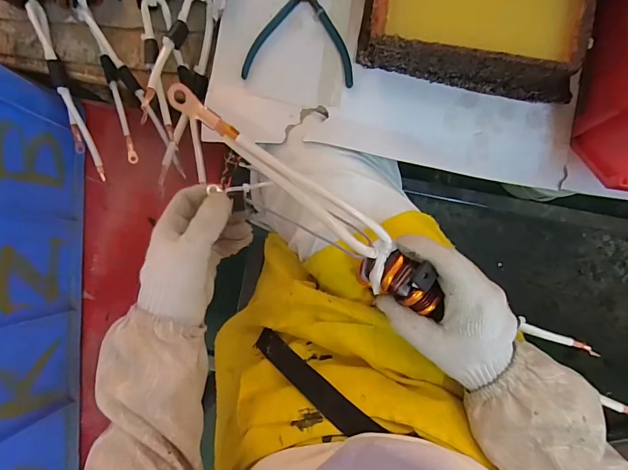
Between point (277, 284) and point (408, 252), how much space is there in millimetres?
176

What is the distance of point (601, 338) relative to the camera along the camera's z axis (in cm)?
112.0

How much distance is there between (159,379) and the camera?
0.971ft

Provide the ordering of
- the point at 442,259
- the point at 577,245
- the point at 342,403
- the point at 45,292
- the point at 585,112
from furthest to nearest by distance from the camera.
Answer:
the point at 577,245, the point at 45,292, the point at 585,112, the point at 342,403, the point at 442,259

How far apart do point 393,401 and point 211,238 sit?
0.213m

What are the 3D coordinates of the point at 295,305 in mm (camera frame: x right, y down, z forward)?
(-19, 72, 402)

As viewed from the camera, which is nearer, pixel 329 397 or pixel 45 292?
pixel 329 397

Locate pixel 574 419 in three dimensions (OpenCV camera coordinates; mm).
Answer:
(199, 141, 301)

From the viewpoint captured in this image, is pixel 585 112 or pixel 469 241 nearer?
pixel 585 112

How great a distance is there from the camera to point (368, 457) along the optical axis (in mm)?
273

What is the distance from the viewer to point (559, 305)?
1.174 meters

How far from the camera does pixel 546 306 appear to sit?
119.5 cm

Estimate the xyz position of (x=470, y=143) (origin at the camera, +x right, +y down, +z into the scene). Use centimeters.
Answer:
(17.3, -10.1, 43.7)

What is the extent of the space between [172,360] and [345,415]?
0.153m

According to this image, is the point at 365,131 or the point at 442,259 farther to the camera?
the point at 365,131

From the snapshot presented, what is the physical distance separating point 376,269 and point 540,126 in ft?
0.854

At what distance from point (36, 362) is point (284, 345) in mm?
309

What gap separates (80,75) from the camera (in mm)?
511

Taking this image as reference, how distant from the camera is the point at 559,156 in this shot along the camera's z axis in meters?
0.429

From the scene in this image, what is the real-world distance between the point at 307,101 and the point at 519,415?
36.6cm

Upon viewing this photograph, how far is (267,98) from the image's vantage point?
0.452 meters

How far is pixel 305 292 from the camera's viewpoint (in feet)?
1.311

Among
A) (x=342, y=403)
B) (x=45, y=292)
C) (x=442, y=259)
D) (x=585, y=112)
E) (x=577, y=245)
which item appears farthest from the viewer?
(x=577, y=245)
